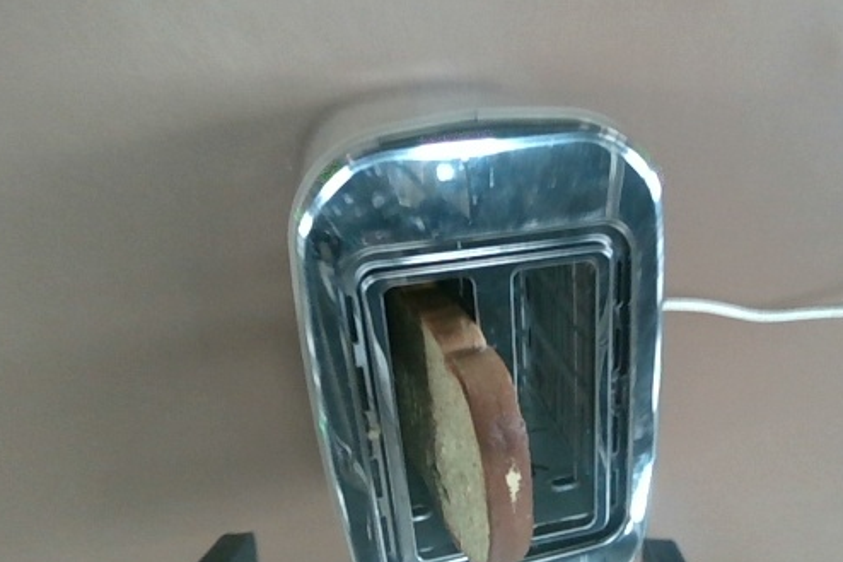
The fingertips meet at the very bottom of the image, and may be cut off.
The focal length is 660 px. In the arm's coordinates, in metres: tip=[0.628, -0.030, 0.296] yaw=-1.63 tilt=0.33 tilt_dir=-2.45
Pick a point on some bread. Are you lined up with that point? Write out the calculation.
Bread: pixel (465, 429)
Going straight down, the gripper lands at: (402, 350)
Offset right in the image: about 0.017 m
Offset up in the image: about -0.015 m
Image right, in the arm's axes = (cos(yaw), sin(yaw)) = (cos(-1.63), sin(-1.63)) = (-0.059, -0.998)
Image up, in the arm's axes = (-sin(yaw), cos(yaw)) = (0.998, -0.059)
Move = offset right * image right + offset up * image up = 0.017 * (-0.059, -0.998) + (-0.015) * (0.998, -0.059) = (-0.016, -0.016) m
Goal = tip + move = (0.628, -0.030) + (-0.016, -0.016) = (0.612, -0.046) m
Distance to move = sqrt((-0.016)^2 + (-0.016)^2) = 0.023 m
Lined up (within 0.02 m)? 0.023 >= 0.02, so no
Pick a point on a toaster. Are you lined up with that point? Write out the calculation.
Toaster: pixel (524, 209)
Going straight down, the gripper lands at: (402, 350)
Offset right in the image: about 0.049 m
Offset up in the image: about 0.061 m
Image right, in the arm's axes = (cos(yaw), sin(yaw)) = (cos(-1.63), sin(-1.63)) = (-0.059, -0.998)
Image up, in the arm's axes = (-sin(yaw), cos(yaw)) = (0.998, -0.059)
Move = offset right * image right + offset up * image up = 0.049 * (-0.059, -0.998) + 0.061 * (0.998, -0.059) = (0.058, -0.053) m
Goal = tip + move = (0.628, -0.030) + (0.058, -0.053) = (0.686, -0.083) m
Distance to move = sqrt(0.058^2 + (-0.053)^2) = 0.079 m
Lined up (within 0.02 m)? 0.079 >= 0.02, so no
